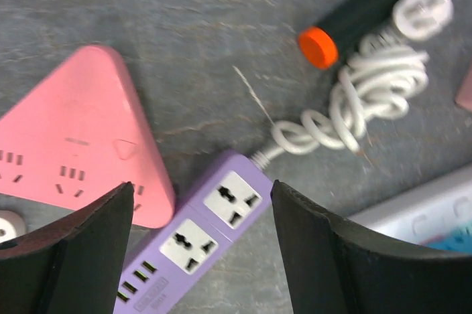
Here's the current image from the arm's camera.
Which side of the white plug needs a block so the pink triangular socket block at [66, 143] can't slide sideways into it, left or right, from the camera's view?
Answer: left
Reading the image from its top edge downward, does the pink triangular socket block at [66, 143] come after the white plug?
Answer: yes
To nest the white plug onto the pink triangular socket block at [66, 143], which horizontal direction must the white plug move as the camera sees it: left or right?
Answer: left
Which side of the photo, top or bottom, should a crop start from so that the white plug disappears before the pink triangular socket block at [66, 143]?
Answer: top
